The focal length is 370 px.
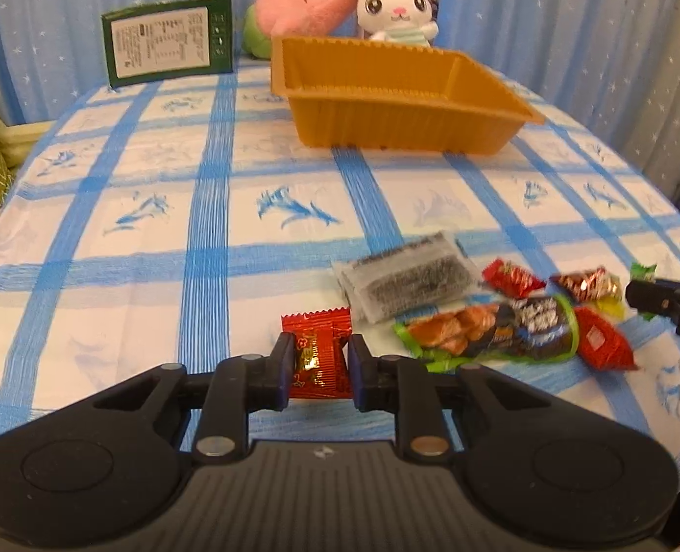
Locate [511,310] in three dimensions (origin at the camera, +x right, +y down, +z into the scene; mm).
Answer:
(95, 20, 186)

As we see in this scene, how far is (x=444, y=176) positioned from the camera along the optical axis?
12.58 inches

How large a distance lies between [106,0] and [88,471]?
109.3 cm

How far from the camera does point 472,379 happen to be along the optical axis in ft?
0.290

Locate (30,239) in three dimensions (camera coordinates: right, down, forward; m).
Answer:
(-0.245, -0.025, 0.213)

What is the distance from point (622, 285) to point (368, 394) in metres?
0.275

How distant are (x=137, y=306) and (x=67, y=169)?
0.703 feet

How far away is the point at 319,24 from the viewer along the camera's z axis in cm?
51.4

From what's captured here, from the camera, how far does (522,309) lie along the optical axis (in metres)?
0.197

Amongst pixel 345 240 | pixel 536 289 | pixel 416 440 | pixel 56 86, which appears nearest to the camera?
pixel 416 440

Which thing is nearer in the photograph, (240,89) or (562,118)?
(240,89)

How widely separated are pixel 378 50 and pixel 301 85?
0.114m

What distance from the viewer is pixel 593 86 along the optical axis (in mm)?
772

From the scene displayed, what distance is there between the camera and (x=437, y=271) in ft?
0.678

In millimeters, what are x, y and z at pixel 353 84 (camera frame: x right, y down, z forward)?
(21, -253, 438)

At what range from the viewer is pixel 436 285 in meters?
0.202

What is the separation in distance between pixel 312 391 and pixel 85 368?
128 mm

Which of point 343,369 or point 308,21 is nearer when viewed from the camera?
point 343,369

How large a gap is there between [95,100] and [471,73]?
20.94 inches

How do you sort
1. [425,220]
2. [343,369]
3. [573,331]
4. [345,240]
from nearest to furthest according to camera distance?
[343,369] < [573,331] < [345,240] < [425,220]

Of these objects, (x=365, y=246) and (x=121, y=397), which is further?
(x=365, y=246)

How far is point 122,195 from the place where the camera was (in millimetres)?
259

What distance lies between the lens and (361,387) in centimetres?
9.9
